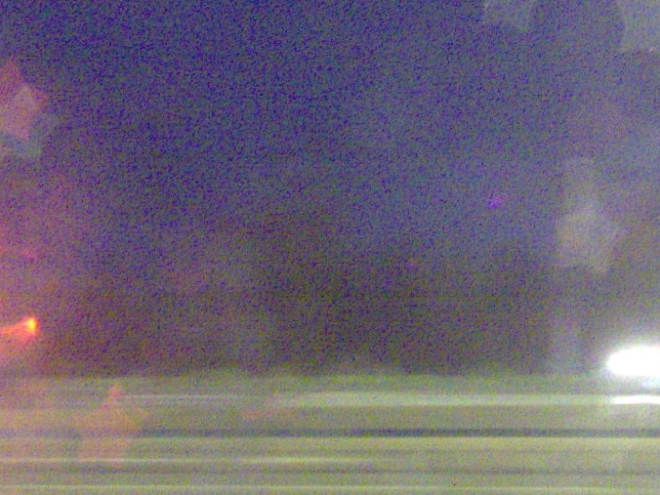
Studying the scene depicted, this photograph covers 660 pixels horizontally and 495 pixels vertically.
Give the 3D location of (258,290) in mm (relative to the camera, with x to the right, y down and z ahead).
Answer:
(-2694, 1576, 36448)

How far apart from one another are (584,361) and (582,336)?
4.08 ft

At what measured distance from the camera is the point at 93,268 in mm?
71940

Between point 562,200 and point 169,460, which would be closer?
point 169,460

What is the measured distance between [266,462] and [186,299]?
27.0 meters

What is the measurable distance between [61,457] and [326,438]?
122 inches

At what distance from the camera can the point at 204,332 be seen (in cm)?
3532

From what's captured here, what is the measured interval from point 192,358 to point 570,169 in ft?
50.3

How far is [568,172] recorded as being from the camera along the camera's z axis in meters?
28.5

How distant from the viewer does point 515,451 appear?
10.1 m

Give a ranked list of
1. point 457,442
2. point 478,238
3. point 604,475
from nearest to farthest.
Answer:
point 604,475
point 457,442
point 478,238

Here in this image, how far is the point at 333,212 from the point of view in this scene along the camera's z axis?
3445cm

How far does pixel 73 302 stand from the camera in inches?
2887

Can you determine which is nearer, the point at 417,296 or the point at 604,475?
the point at 604,475

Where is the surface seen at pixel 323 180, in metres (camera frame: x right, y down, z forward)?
(-0.27, -2.50, 37.68)

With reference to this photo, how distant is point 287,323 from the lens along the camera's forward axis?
3691 centimetres

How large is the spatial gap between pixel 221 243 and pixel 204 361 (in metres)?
8.79

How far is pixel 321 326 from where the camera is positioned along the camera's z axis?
3494 centimetres

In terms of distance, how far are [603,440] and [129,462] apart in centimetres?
523

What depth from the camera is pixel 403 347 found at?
112 ft

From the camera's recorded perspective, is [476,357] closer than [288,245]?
Yes

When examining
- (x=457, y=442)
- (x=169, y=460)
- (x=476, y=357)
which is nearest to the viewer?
(x=169, y=460)

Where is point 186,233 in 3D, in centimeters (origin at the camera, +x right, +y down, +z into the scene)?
(-640, -57, 4337)
